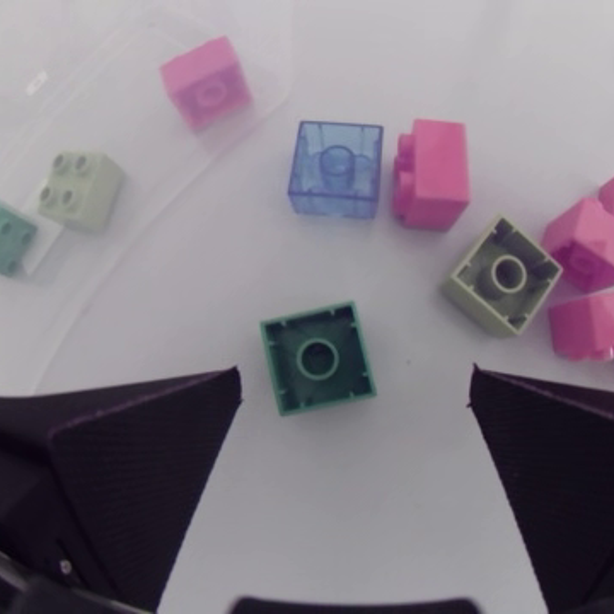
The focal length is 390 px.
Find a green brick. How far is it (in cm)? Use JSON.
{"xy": [314, 348], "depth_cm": 12.4}
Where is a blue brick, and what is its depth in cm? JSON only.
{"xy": [333, 188], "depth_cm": 13.1}
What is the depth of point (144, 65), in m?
0.169
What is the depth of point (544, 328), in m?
0.143
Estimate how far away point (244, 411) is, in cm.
13.6
